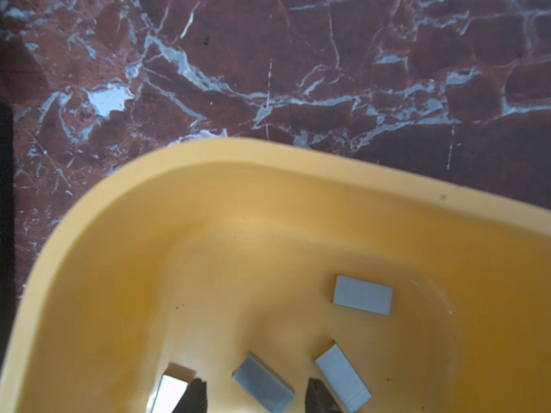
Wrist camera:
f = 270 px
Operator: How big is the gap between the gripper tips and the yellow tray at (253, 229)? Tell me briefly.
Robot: Something like 2.4 inches.
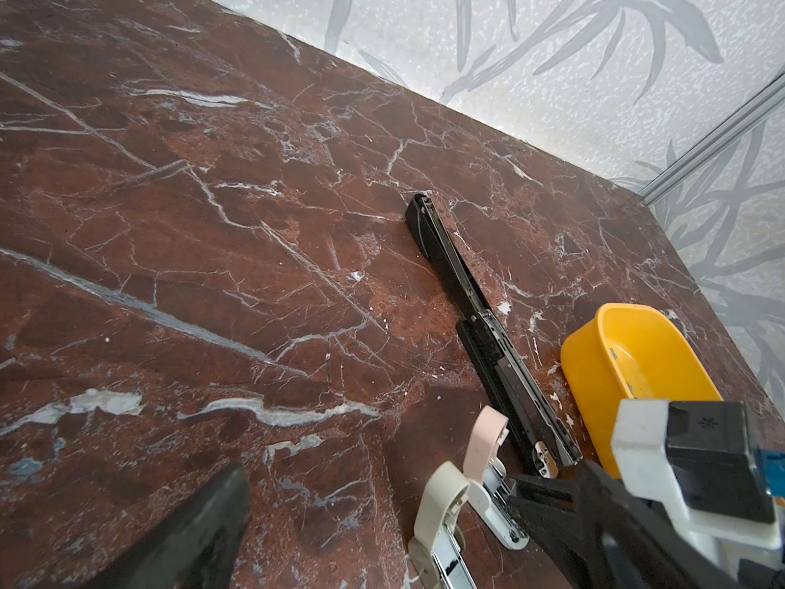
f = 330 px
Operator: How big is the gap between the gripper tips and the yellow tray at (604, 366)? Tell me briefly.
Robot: Something like 11.2 inches.
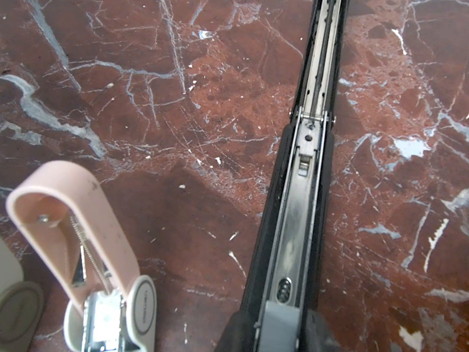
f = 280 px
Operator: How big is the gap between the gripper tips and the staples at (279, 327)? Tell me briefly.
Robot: Something like 0.3 inches.
